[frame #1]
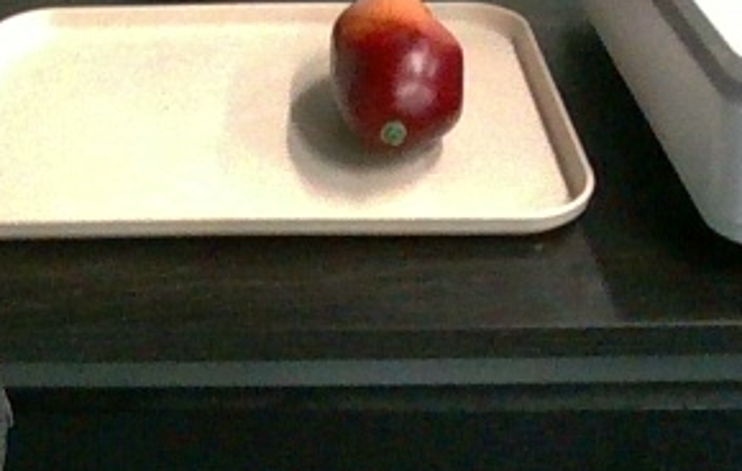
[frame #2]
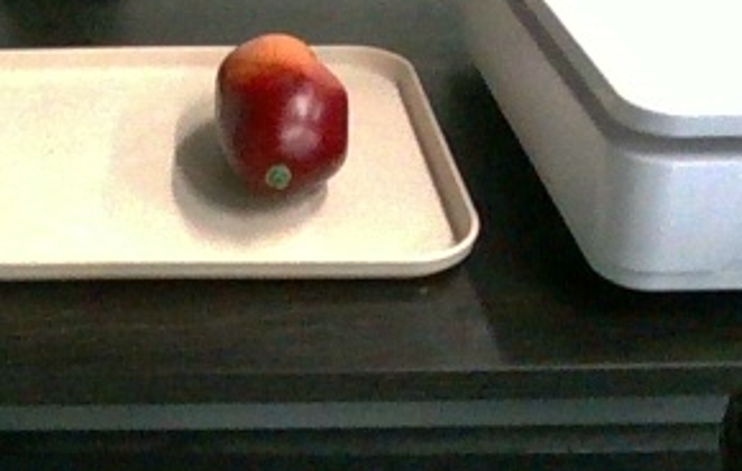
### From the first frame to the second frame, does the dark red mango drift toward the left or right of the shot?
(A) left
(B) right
(A)

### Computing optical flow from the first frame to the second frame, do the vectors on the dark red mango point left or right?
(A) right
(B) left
(B)

